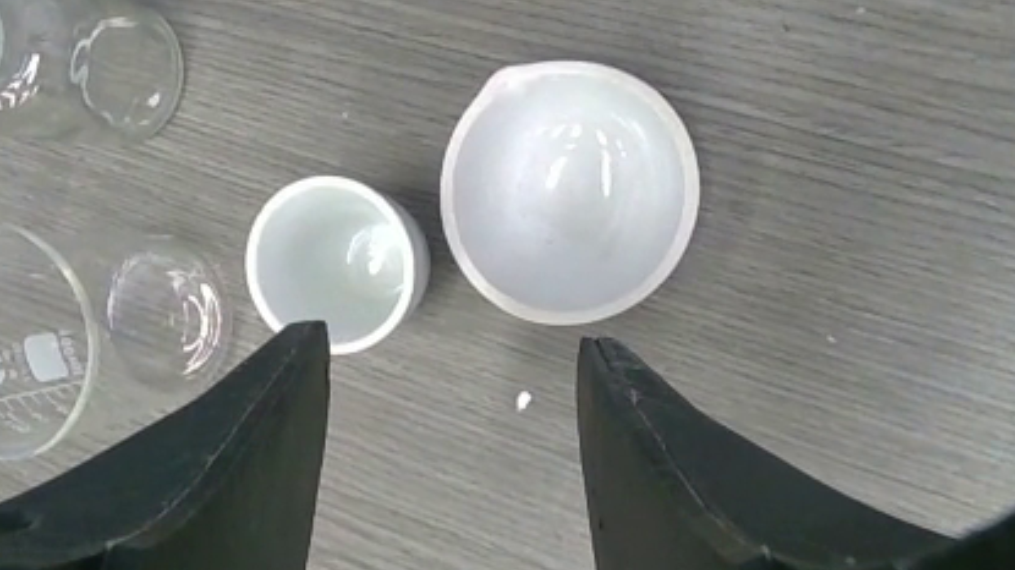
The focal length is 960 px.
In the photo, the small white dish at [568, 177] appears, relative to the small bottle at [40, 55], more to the right.
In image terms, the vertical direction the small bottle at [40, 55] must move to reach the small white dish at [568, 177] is down.
